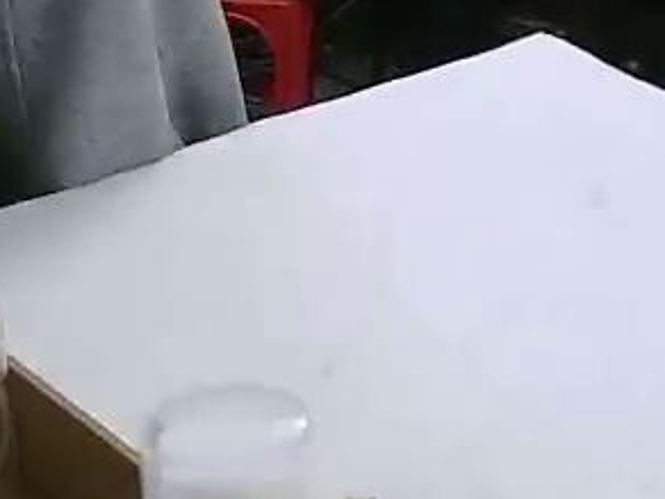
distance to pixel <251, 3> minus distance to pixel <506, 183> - 98.1 centimetres.
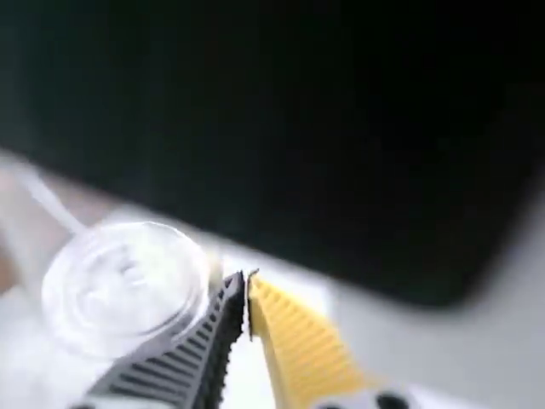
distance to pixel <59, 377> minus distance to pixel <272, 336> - 7.5 centimetres.
